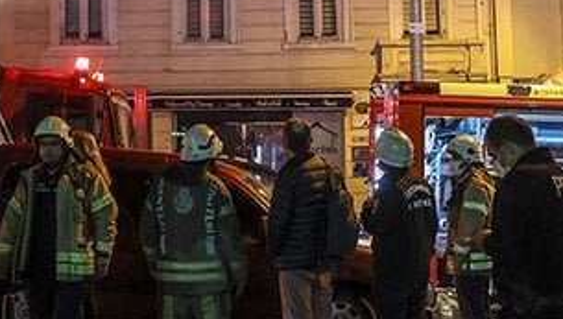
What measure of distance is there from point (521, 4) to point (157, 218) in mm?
14425

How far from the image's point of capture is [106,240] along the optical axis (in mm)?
6579

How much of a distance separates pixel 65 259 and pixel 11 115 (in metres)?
5.37

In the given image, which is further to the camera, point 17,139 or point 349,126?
point 349,126

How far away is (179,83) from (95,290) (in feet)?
33.8

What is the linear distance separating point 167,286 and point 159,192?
0.58m

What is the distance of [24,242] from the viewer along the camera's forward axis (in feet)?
21.1

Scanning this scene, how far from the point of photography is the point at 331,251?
6.64 meters

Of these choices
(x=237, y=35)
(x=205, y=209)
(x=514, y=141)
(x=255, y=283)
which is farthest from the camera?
(x=237, y=35)

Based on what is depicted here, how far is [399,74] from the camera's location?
61.3 ft

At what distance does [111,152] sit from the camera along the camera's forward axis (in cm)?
884

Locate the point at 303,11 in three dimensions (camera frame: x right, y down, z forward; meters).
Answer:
(0.40, -2.73, 19.12)

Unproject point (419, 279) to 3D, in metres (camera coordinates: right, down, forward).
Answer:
(0.93, 0.82, 7.41)

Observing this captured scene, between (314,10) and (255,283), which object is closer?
(255,283)

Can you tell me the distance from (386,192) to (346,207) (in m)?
0.78

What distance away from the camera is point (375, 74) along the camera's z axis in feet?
61.9

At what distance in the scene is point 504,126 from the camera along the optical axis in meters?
4.95

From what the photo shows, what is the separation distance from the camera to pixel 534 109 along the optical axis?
12536mm

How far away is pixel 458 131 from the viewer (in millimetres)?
12392

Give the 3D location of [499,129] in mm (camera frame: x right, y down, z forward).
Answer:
(992, -144, 4962)

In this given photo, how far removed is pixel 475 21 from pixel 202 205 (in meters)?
13.9

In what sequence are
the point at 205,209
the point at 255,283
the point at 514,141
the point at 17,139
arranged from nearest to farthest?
the point at 514,141 < the point at 205,209 < the point at 255,283 < the point at 17,139
